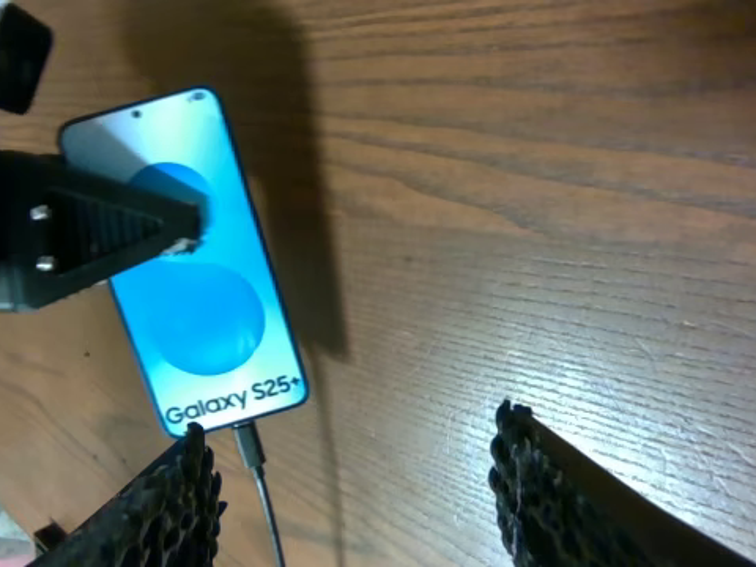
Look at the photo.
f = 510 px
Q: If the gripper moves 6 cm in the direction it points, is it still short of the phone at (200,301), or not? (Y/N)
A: Y
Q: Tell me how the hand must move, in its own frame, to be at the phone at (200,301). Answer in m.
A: The gripper should go 0.063 m left, 0.035 m down and 0.137 m forward.
